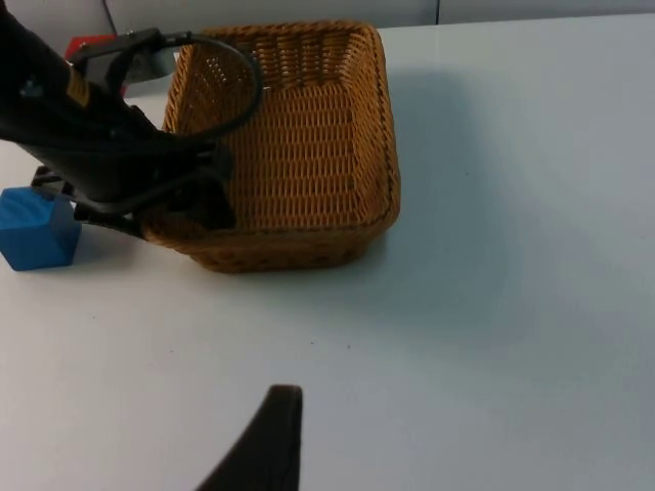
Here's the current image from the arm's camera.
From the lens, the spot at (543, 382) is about 433 millimetres away.
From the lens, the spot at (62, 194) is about 443 millimetres away.
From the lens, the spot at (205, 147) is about 417 millimetres away.
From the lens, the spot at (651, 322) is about 459 millimetres away.
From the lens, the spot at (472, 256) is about 513 millimetres away.
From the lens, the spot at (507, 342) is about 456 millimetres away.
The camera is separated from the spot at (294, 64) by 670 millimetres.
